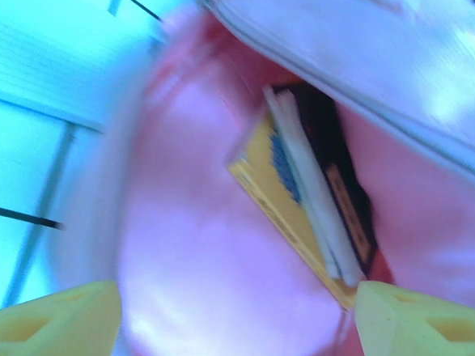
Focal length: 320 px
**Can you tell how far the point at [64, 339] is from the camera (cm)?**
6.6

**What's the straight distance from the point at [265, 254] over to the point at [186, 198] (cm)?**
8.4

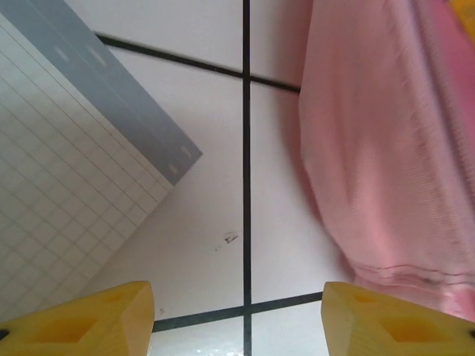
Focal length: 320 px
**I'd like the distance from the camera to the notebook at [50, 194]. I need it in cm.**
9.8

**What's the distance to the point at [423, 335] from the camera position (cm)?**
7.0

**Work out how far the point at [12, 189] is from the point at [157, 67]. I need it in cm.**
6.4

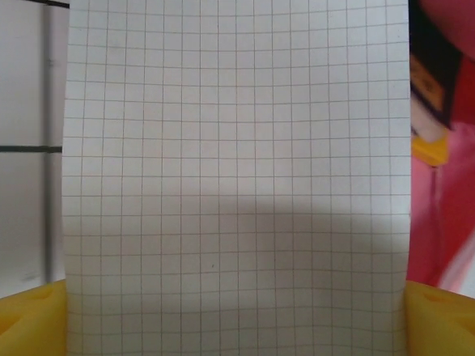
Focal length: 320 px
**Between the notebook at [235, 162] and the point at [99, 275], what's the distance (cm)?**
4.0

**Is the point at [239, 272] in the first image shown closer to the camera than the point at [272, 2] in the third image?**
Nope.

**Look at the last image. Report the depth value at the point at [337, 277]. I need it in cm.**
7.4

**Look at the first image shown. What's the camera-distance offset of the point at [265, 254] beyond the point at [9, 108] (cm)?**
8.4

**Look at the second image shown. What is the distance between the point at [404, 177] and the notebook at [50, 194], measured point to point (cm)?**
11.5

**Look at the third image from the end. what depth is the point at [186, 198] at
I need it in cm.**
23.7

